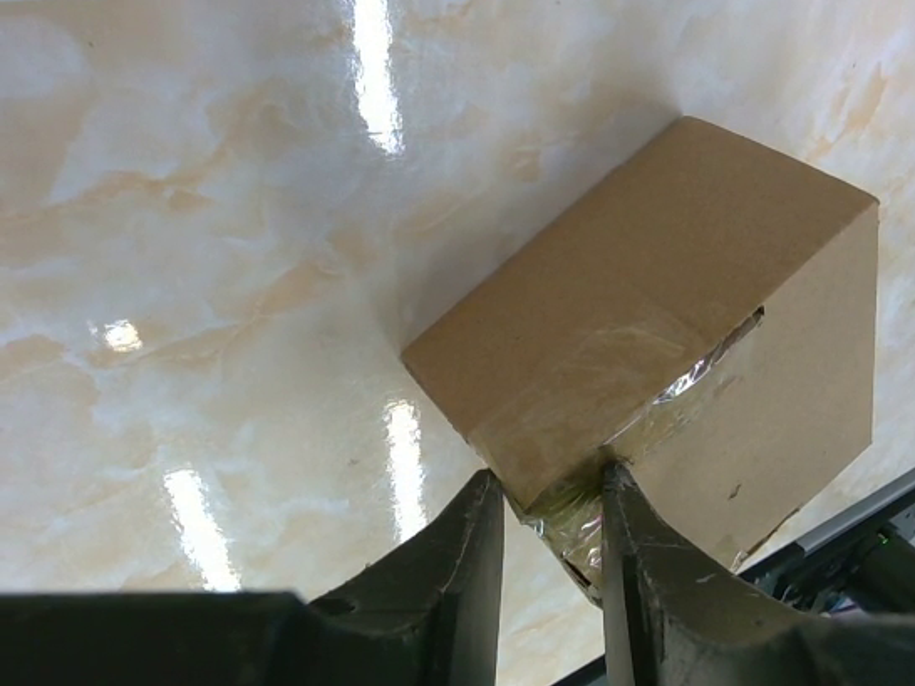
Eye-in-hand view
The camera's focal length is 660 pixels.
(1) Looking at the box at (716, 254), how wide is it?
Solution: Just about 10.0 centimetres.
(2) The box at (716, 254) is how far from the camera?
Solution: 14.6 centimetres or so.
